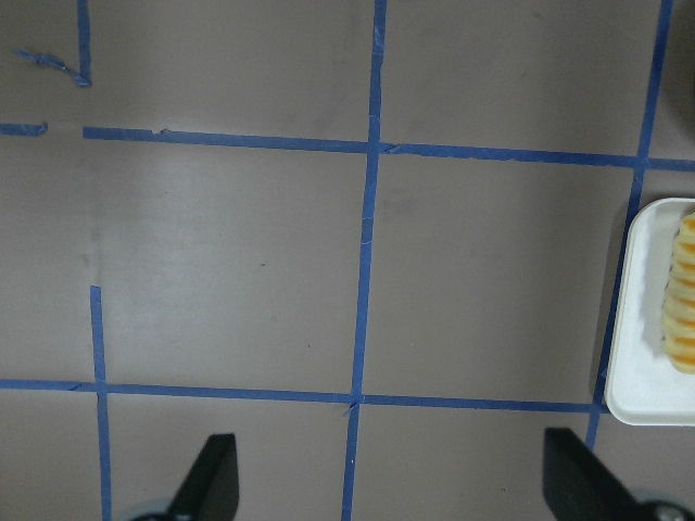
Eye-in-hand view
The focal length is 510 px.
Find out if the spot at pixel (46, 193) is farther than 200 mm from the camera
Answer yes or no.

Yes.

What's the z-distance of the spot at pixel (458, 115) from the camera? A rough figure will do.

44 cm.

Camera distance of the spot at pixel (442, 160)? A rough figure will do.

44 cm.

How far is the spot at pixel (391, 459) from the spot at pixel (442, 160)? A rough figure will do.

30 cm.

